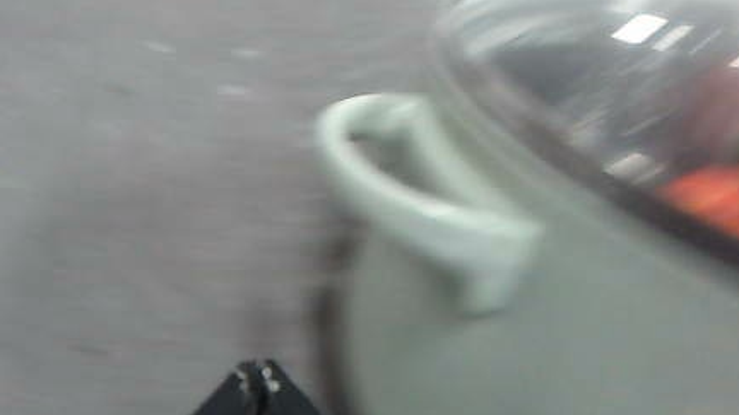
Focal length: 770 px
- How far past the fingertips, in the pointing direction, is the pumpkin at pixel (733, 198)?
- Approx. 12.6 cm
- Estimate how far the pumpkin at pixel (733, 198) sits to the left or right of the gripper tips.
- Right: 15.4 cm
